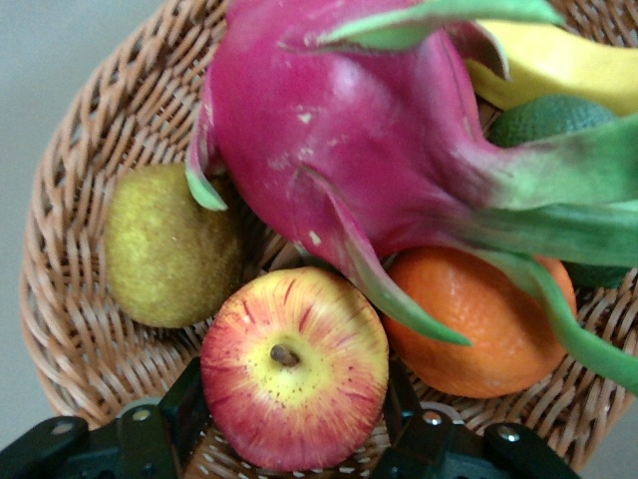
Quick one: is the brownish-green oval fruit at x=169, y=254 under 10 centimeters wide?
Yes

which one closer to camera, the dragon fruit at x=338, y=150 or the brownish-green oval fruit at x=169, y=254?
dragon fruit

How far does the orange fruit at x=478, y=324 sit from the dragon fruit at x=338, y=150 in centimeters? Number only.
8

